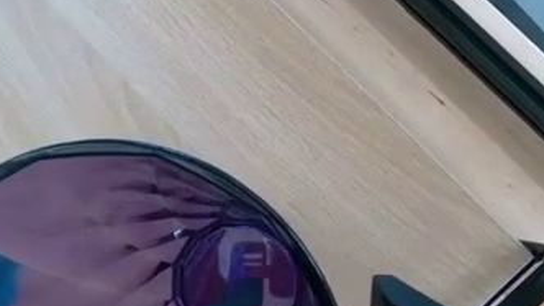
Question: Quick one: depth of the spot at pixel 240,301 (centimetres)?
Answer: 8.8 centimetres

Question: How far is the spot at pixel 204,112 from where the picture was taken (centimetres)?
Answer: 26.0 centimetres

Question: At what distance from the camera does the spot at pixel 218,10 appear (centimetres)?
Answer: 26.4 centimetres

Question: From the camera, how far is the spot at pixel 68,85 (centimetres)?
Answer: 26.8 centimetres

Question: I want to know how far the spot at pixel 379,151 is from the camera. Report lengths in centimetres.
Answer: 24.9 centimetres

